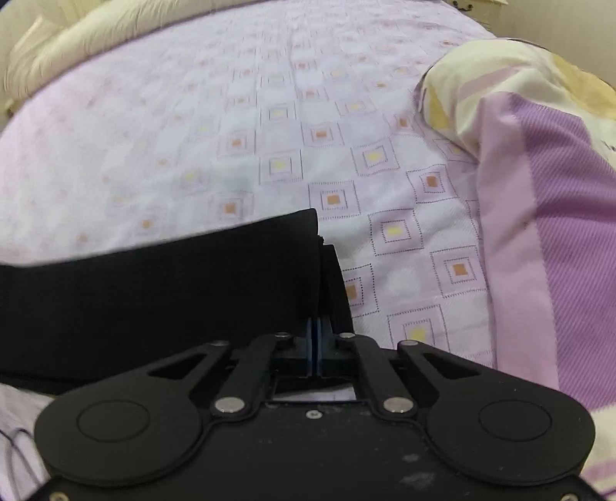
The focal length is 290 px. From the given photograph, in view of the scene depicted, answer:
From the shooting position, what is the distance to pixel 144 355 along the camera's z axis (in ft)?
0.48

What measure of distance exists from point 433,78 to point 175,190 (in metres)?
0.27

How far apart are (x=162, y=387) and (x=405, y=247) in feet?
0.56

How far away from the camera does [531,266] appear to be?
151 millimetres

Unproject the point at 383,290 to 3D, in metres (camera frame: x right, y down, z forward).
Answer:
(0.044, 0.026, 0.184)

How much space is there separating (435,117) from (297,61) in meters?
0.22

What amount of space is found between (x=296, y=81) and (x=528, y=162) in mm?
273

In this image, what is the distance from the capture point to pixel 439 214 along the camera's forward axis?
20.1 centimetres

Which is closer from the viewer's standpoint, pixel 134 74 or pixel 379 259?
pixel 379 259

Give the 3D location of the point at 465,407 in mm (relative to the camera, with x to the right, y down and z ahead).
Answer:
(33, 35, 51)

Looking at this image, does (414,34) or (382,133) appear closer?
(382,133)

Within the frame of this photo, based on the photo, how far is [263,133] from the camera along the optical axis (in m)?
0.26

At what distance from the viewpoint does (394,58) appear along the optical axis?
330 millimetres

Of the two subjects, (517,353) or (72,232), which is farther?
(72,232)

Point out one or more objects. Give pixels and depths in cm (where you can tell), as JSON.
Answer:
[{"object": "pant leg", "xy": [185, 284]}, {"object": "bedsheet", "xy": [270, 126], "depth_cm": 26.5}]

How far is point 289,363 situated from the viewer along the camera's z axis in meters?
0.09

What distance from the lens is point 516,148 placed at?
0.17 m

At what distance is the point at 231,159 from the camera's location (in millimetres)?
243
